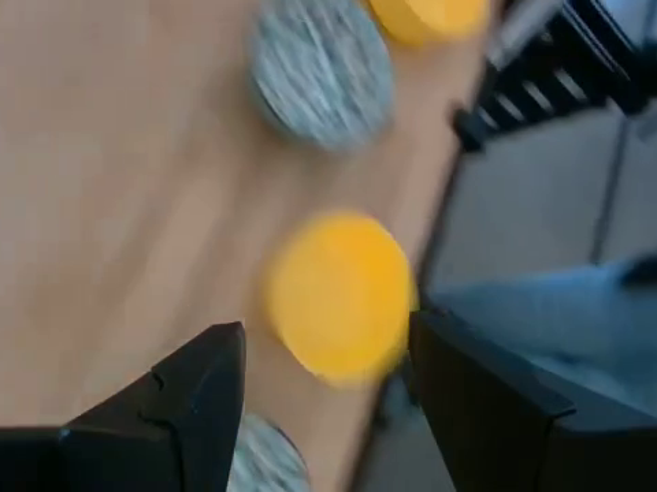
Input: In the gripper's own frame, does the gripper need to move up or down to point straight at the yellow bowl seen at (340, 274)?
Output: Down
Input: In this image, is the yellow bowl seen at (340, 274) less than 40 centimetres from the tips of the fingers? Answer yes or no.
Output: Yes
